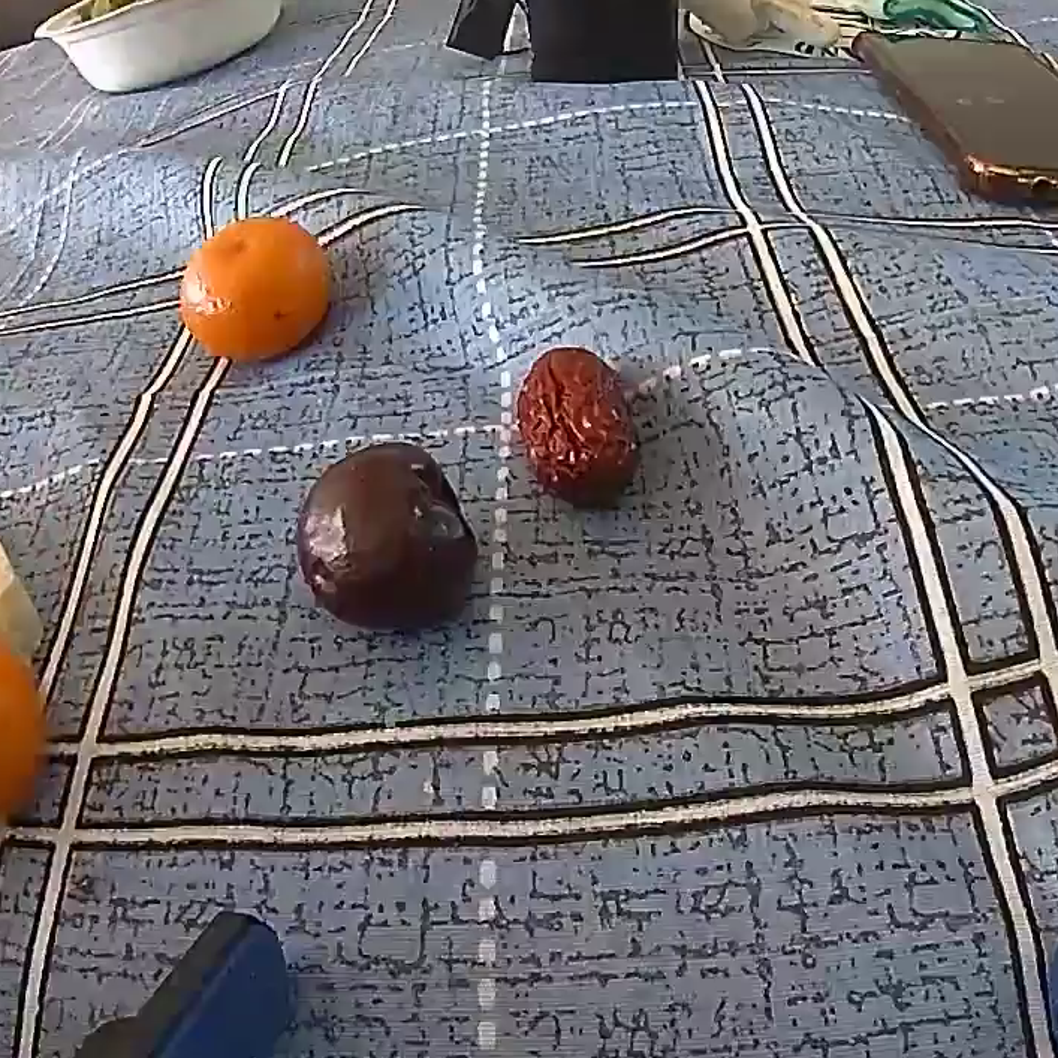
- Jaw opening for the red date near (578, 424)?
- 2.0 cm
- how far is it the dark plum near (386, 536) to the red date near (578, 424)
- 4.0 cm
